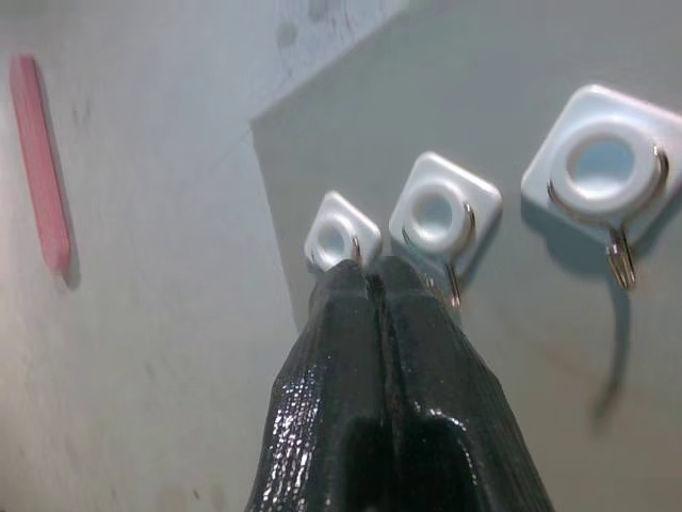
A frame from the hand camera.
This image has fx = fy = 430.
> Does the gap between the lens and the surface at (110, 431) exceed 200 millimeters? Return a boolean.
true
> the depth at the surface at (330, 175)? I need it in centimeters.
20.6 centimeters
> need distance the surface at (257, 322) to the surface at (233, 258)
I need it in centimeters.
4.5 centimeters
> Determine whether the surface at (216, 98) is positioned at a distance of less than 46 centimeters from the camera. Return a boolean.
true
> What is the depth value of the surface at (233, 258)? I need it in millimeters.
279 millimeters
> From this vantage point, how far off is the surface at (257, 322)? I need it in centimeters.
26.7 centimeters
